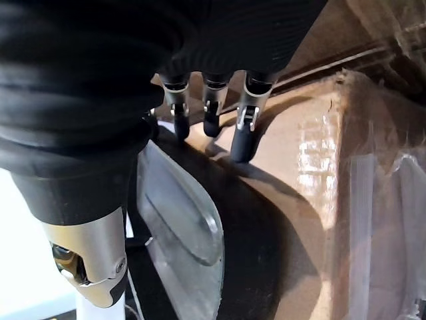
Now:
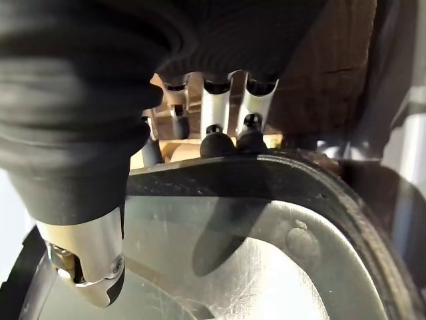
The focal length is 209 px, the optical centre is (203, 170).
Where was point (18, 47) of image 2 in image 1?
on the gripper
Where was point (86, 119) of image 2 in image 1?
on the gripper
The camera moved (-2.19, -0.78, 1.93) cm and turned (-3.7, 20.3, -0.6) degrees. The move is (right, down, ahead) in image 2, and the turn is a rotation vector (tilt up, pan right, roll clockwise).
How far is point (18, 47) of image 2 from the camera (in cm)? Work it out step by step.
Same point in image 1: it moves with the camera, so can't triangulate
Estimated depth ≈ 3.5 cm
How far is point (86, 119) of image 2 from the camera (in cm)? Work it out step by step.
Same point in image 1: it moves with the camera, so can't triangulate
Estimated depth ≈ 4.5 cm
